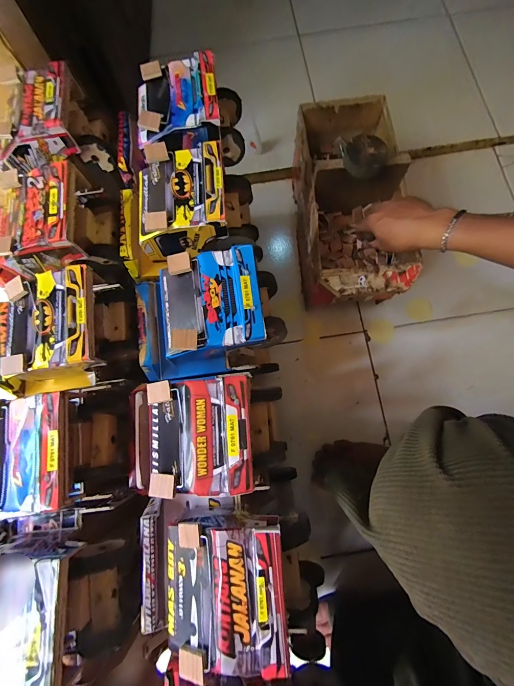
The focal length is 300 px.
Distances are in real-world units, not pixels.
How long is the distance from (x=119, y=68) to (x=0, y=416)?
2.244 feet

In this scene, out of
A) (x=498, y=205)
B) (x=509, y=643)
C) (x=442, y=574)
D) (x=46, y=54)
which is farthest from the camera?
(x=498, y=205)

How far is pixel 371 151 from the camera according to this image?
1.483 feet

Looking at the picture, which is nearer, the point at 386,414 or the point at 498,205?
the point at 386,414

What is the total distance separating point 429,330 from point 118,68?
0.81 m

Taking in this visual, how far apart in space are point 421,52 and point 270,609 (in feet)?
3.72

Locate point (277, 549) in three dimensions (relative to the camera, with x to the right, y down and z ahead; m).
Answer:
(0.016, 0.167, 0.243)

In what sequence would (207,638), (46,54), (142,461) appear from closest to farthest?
1. (207,638)
2. (142,461)
3. (46,54)

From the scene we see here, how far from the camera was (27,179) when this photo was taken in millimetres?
338

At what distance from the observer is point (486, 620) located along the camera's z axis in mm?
134

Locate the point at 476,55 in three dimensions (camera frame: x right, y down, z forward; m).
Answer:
(0.571, -0.747, 0.779)

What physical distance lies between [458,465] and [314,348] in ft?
1.49

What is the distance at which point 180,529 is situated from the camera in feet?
0.87

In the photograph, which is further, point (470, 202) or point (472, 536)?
point (470, 202)

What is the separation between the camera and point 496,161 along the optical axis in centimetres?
68.7

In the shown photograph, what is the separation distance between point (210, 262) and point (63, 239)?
158 millimetres

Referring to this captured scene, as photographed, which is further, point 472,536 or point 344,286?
point 344,286

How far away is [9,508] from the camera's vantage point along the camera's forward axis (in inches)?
10.46

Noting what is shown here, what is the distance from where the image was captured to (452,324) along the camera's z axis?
0.62 m

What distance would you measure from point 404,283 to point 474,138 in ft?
1.78

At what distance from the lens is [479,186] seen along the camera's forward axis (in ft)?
2.26

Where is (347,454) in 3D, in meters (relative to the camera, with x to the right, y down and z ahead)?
(0.166, 0.204, 0.548)

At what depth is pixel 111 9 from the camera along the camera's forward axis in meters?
0.57
